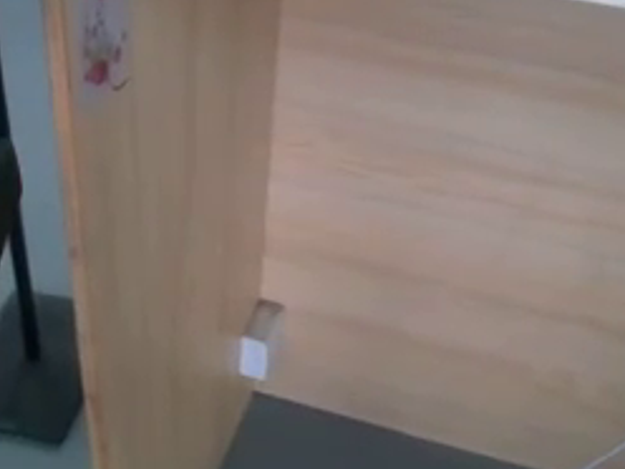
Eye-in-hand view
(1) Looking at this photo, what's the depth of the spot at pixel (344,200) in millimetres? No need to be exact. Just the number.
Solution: 1043
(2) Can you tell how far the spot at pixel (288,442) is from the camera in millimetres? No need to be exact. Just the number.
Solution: 1238
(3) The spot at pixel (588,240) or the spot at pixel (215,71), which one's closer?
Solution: spot at pixel (215,71)
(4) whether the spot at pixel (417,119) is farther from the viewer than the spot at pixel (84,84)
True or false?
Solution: true
